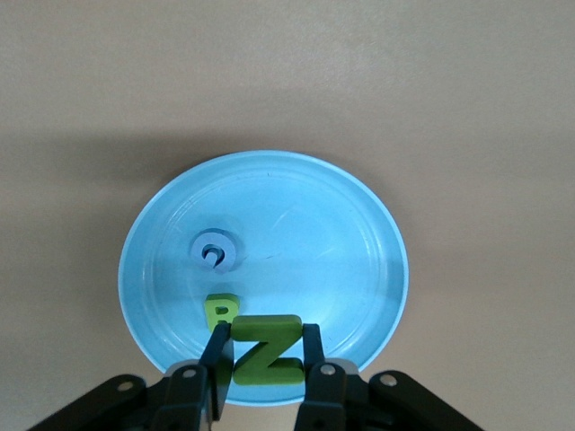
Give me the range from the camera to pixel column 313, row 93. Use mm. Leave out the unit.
223
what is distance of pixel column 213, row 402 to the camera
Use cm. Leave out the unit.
12.3
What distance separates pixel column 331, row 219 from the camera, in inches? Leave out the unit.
9.6
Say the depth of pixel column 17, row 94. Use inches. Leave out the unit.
8.2
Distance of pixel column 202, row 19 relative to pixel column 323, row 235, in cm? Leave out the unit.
15.8
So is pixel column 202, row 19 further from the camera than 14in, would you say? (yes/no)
no
